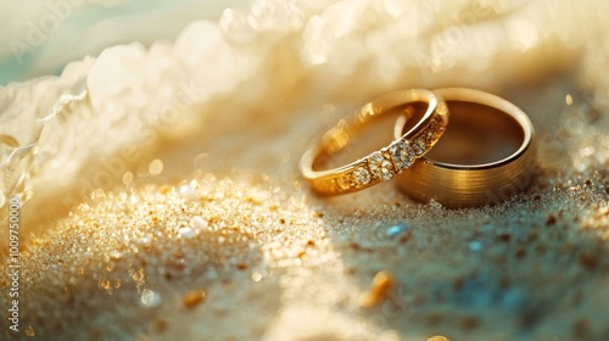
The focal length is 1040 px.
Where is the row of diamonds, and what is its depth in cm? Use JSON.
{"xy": [392, 158], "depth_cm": 13.2}
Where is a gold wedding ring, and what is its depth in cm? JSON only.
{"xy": [383, 156], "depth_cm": 13.2}
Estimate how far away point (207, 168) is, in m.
0.14
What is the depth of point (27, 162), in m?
0.13
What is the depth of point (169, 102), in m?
0.14
